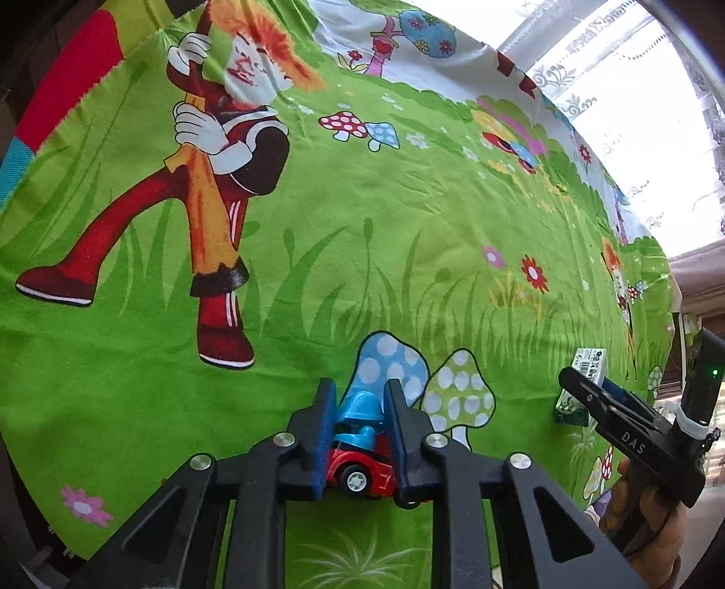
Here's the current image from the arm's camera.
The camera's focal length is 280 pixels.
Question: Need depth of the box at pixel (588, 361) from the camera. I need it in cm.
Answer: 18.3 centimeters

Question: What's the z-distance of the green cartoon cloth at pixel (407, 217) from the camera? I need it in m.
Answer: 0.170 meters

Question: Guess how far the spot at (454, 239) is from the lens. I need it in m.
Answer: 0.181 meters

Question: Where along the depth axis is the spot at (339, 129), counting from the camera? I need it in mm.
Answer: 171 millimeters

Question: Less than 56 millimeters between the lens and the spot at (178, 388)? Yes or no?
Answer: No

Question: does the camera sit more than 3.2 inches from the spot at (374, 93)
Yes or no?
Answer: Yes

